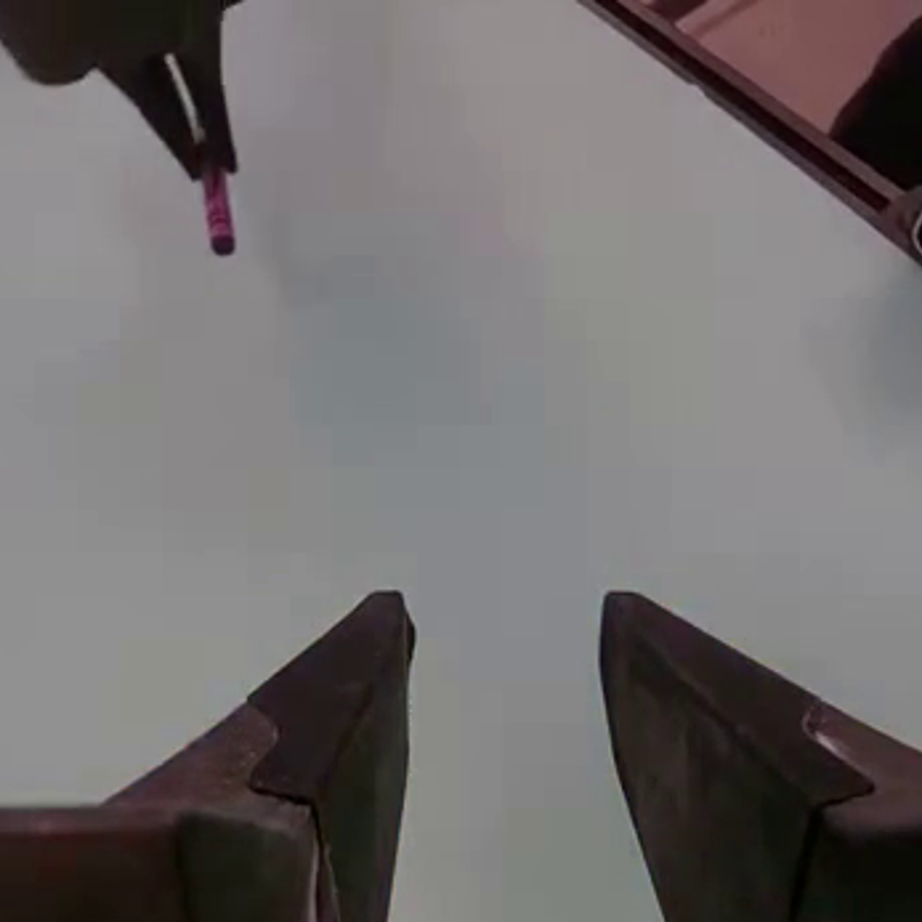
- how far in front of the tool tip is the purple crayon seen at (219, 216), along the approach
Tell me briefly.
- 0.227 meters in the pointing direction.
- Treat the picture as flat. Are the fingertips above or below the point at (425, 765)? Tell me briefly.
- The fingertips appear above the point at (425, 765) in the picture.
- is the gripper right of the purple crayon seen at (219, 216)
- Yes
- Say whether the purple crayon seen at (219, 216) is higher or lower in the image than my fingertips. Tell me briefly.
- In the image, the purple crayon seen at (219, 216) appears higher than the fingertips.
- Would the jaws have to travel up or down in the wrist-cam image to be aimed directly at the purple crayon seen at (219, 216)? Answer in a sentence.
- Go up.
